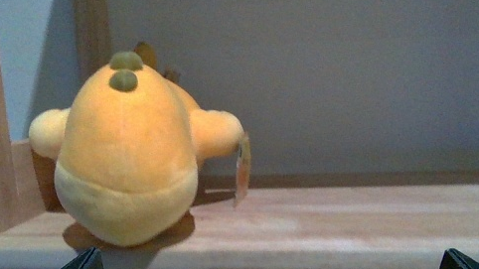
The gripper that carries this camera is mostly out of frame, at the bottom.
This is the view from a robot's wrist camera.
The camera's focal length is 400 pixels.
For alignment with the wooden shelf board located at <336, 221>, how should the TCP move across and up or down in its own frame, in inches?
Right by 2.8 inches, then down by 4.7 inches
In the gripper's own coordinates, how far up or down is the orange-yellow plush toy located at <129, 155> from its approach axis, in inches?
Down by 1.6 inches
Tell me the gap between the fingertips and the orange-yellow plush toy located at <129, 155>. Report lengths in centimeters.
Approx. 16.2 centimeters
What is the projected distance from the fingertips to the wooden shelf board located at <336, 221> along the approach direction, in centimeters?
Approx. 17.9 centimeters
